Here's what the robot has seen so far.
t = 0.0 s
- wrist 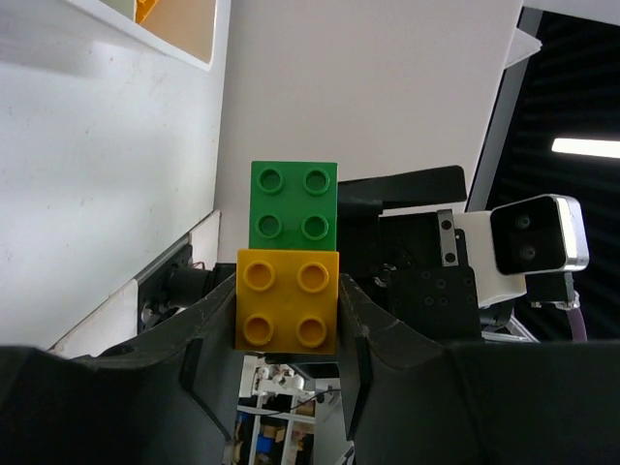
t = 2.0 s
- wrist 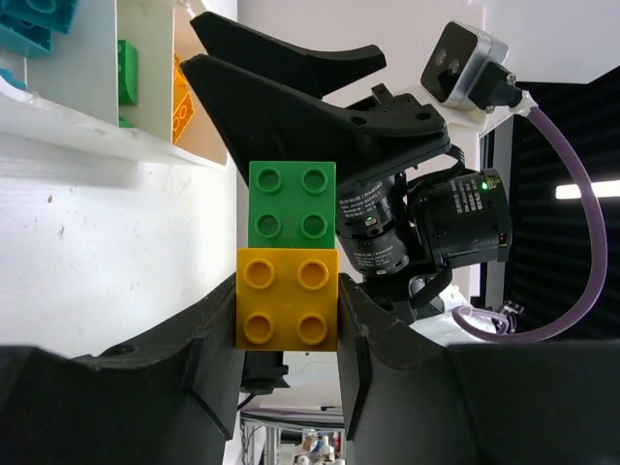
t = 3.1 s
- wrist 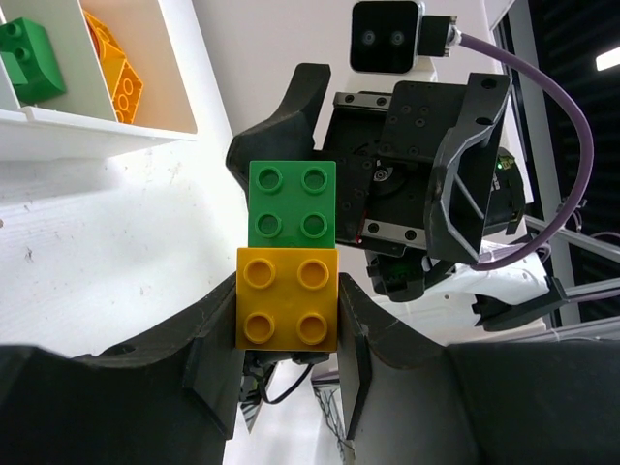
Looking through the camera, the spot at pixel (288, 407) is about 67.6 centimeters away.
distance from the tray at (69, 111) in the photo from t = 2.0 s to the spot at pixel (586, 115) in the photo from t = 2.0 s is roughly 357.0 centimeters
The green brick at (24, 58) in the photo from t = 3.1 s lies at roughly 25.4 centimeters from the camera.
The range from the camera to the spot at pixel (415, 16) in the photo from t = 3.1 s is 22.4 centimeters.
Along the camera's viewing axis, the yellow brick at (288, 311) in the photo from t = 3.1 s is 11.9 centimeters out.
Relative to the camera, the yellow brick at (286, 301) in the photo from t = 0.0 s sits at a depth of 12.6 centimeters.
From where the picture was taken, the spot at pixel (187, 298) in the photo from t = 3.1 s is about 44.5 centimeters away.
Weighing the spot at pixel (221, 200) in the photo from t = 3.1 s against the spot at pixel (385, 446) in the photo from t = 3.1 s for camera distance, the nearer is the spot at pixel (385, 446) in the photo from t = 3.1 s.
